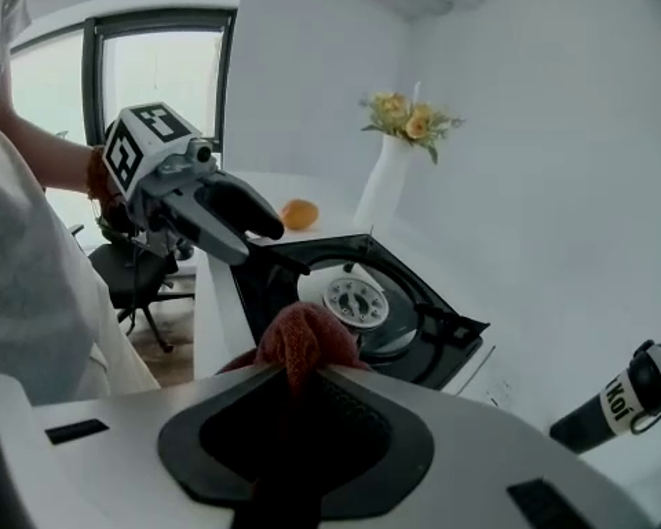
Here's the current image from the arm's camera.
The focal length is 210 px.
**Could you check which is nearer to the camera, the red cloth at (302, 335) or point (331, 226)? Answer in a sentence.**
In the comparison between the red cloth at (302, 335) and point (331, 226), the closer to the camera is the red cloth at (302, 335).

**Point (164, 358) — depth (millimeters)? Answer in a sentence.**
Point (164, 358) sits 818 millimeters from the camera.

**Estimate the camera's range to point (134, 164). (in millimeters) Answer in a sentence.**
From the viewpoint of this photo, point (134, 164) is 121 millimeters away.

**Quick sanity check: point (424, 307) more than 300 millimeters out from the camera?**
No

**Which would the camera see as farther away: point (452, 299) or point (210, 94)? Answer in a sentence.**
Given point (452, 299) and point (210, 94), the farther one from the lens is point (210, 94).

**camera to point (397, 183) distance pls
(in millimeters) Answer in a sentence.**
Looking through the camera, point (397, 183) is about 488 millimeters away.

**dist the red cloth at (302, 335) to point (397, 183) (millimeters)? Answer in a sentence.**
The Euclidean distance from the red cloth at (302, 335) to point (397, 183) measures 482 millimeters.

